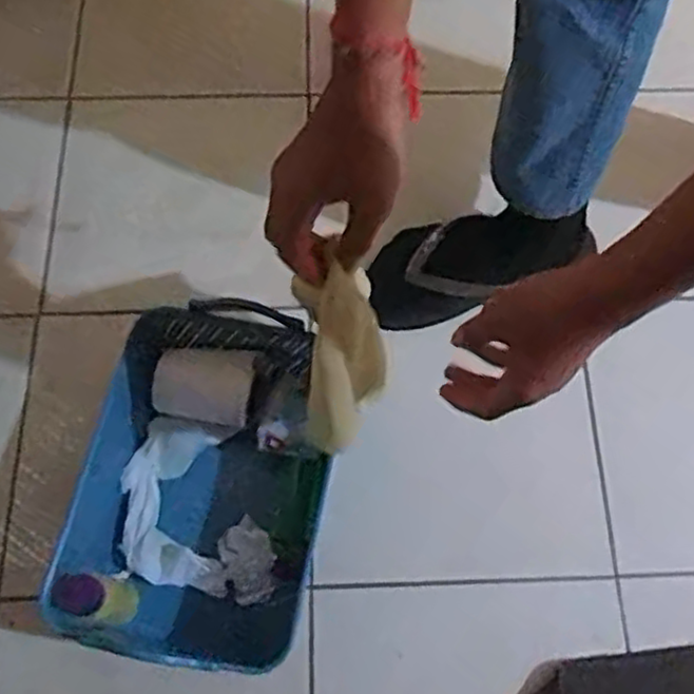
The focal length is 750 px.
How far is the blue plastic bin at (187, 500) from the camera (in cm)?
70.4
